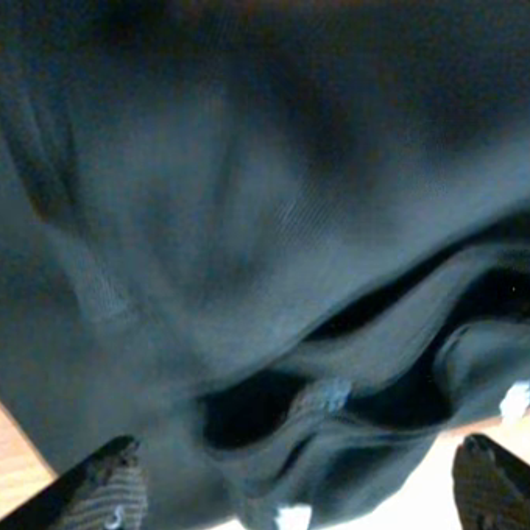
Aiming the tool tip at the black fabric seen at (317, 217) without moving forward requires 0.2 inches right and 1.5 inches up.
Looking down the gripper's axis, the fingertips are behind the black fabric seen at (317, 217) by 1.3 inches.
